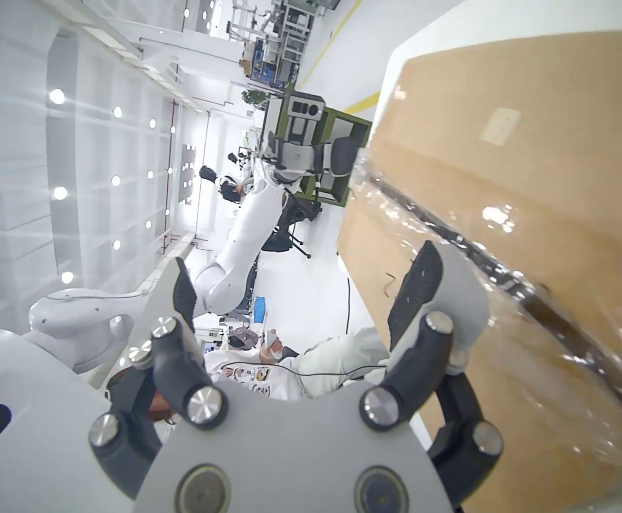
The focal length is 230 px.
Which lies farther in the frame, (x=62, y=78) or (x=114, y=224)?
(x=114, y=224)

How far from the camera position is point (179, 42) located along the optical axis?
190.94 inches

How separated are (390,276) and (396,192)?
0.079m

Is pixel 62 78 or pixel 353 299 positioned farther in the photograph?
pixel 62 78

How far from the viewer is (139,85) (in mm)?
4799

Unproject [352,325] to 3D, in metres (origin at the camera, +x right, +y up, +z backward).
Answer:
(0.369, -0.561, -1.696)

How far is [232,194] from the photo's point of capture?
272.9cm

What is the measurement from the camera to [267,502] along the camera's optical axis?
0.140ft

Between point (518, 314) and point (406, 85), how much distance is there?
0.730 ft

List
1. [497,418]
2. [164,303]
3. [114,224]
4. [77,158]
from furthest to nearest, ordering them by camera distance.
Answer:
1. [114,224]
2. [77,158]
3. [497,418]
4. [164,303]

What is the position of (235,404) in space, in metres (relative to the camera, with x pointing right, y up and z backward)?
(-0.017, -0.040, -0.058)

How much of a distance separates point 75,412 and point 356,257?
0.353 metres

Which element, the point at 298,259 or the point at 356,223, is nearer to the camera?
the point at 356,223

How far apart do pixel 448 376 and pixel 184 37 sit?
23.629ft

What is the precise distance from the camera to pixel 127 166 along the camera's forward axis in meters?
4.922

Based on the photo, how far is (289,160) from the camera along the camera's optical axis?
37.5 cm

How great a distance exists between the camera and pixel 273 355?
99.7 centimetres

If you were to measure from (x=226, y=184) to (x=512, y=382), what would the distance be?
9.744ft

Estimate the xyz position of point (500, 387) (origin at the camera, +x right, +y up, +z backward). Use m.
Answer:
(0.112, -0.077, -0.119)

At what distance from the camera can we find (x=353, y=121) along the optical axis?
1570 millimetres

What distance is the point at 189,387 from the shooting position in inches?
2.41

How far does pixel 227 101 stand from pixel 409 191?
726.0 centimetres

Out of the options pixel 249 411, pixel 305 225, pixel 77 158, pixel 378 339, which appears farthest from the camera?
pixel 77 158
